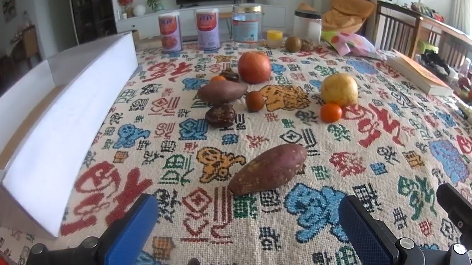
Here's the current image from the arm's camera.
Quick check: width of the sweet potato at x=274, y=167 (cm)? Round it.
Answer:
I'd say 4 centimetres.
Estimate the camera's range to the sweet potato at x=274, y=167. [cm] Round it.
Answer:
It's 21 centimetres away.
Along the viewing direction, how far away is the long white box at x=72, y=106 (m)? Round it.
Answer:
Roughly 0.23 metres from the viewpoint.
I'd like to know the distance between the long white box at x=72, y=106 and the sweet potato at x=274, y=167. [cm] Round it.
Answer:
Around 28 centimetres, point to point.
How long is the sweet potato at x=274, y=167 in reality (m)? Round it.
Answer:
Roughly 0.09 metres at its longest.
